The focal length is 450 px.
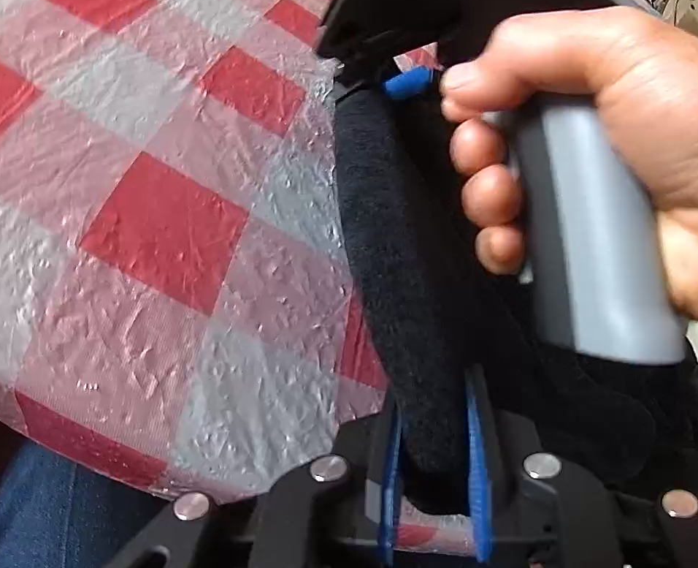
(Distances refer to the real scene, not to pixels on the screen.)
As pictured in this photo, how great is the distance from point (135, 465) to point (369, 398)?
9.8 centimetres

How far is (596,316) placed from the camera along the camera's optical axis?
0.307ft

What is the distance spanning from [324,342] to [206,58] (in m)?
0.166

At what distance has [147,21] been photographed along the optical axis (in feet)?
0.653

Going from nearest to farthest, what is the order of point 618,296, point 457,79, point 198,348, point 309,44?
point 618,296 < point 457,79 < point 198,348 < point 309,44

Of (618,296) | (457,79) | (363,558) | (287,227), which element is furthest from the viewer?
(287,227)

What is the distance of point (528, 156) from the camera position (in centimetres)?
11.5

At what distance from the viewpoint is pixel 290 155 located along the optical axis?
22.5 centimetres

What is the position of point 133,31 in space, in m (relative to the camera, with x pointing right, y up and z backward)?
(-0.121, 0.127, -0.189)

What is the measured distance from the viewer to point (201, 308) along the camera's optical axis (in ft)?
0.521

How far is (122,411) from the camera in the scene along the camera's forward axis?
0.124m

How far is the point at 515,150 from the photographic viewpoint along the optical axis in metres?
0.122

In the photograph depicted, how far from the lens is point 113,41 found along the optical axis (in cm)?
17.8

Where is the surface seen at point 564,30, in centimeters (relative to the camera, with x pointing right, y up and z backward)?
(4.8, 6.1, -8.5)

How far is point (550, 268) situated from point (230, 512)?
9.5 centimetres

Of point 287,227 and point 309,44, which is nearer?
point 287,227

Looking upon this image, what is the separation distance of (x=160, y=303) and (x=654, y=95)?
15.8 centimetres

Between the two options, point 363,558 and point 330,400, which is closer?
point 363,558

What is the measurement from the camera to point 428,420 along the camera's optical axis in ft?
0.356

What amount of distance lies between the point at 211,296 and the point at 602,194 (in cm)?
13.5

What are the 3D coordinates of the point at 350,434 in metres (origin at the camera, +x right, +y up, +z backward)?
(-0.001, -0.034, -0.098)

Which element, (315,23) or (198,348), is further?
(315,23)

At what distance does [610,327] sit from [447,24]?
102mm
